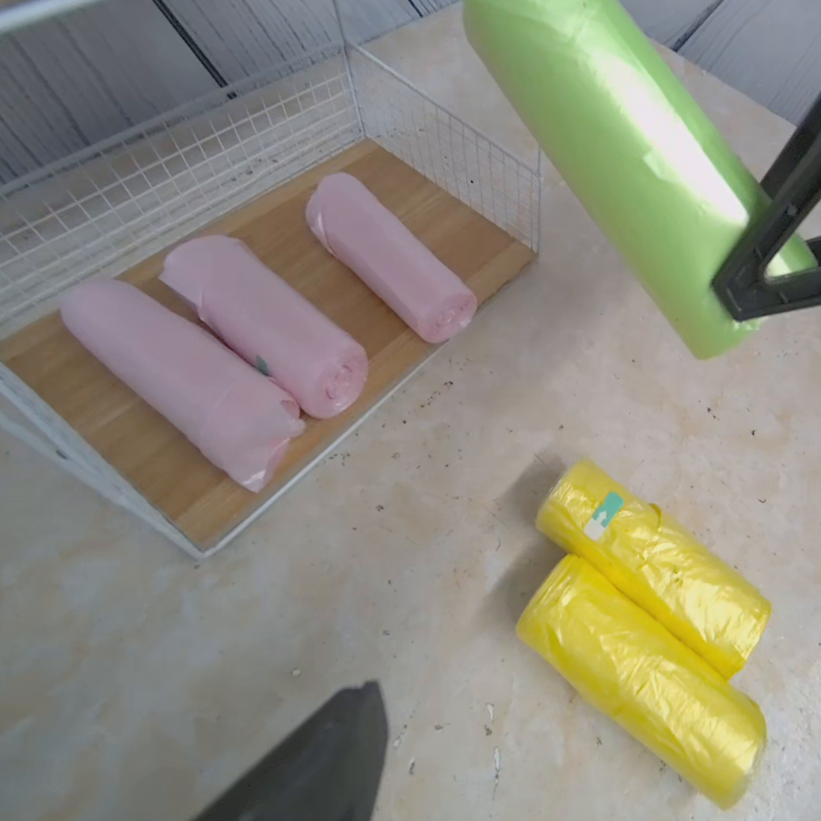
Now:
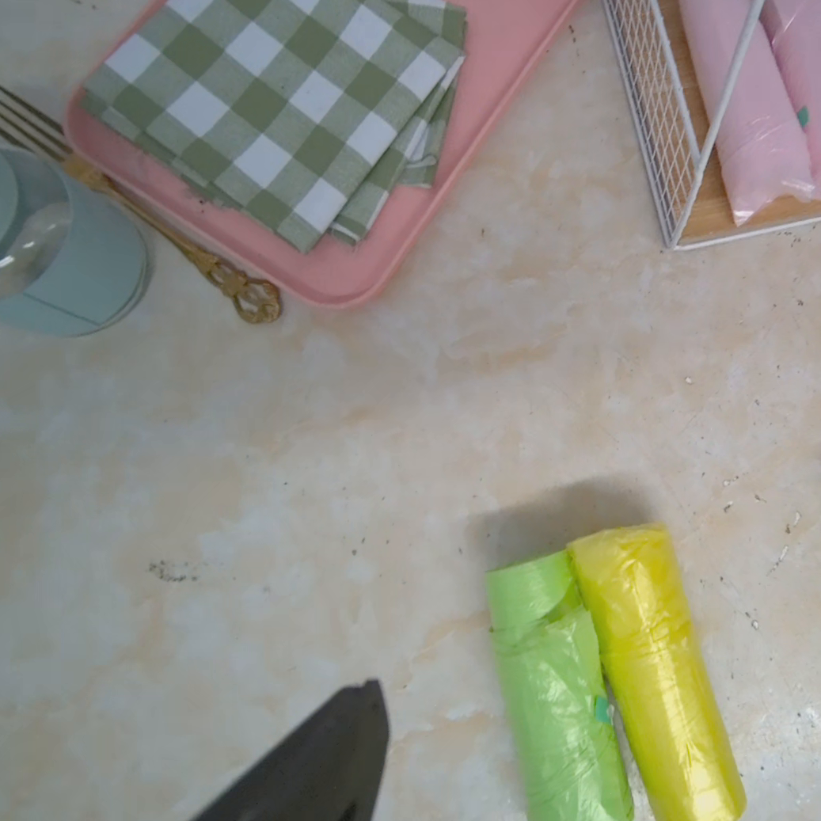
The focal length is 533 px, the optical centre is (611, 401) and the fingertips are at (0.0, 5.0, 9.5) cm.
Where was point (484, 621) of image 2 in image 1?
out of view
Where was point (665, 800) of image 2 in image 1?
out of view
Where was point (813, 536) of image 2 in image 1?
[516, 713]
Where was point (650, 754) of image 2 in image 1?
out of view
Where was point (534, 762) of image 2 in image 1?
out of view
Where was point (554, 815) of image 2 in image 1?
out of view
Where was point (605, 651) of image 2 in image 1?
out of view
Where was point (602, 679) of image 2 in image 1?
out of view
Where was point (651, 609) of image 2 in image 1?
out of view
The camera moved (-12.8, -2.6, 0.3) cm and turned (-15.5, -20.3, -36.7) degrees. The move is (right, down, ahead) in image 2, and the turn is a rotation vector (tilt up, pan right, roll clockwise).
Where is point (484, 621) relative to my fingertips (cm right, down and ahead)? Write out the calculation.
Match in image 1: out of view, so can't triangulate
Depth by eye ≈ 30.1 cm
Right of the camera ≈ -7.2 cm
Down from the camera ≈ 11.6 cm
Offset = (right, down, depth) - fingertips = (-7.2, 11.6, 30.1) - (0.0, 5.0, 9.5) = (-7.2, 6.6, 20.6) cm
Between the fingers? no
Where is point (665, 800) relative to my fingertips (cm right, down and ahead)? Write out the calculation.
Match in image 1: out of view, so can't triangulate
Depth by eye ≈ 25.5 cm
Right of the camera ≈ 2.5 cm
Down from the camera ≈ 17.8 cm
Offset = (right, down, depth) - fingertips = (2.5, 17.8, 25.5) - (0.0, 5.0, 9.5) = (2.5, 12.8, 16.0) cm
Between the fingers? no
